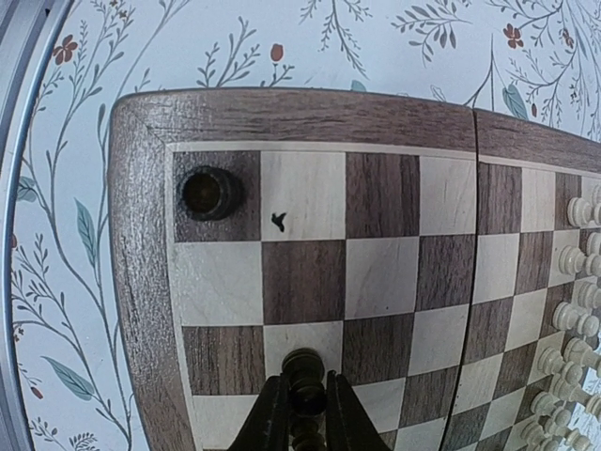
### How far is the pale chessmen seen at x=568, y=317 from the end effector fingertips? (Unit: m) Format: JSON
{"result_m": 0.150}

